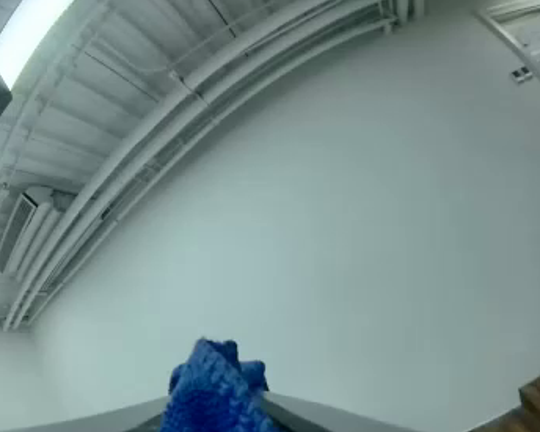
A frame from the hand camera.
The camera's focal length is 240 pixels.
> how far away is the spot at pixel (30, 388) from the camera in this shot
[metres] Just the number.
1.72
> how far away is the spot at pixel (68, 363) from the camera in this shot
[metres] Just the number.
1.84
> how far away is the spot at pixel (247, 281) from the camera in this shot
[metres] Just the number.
1.38
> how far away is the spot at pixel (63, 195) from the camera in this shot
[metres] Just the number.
1.63
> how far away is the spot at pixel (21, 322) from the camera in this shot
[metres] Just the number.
2.20
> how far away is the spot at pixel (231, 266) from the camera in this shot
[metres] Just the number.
1.43
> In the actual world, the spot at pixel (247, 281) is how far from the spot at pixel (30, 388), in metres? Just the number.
3.84
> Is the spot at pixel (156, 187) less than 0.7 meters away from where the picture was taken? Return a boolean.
false
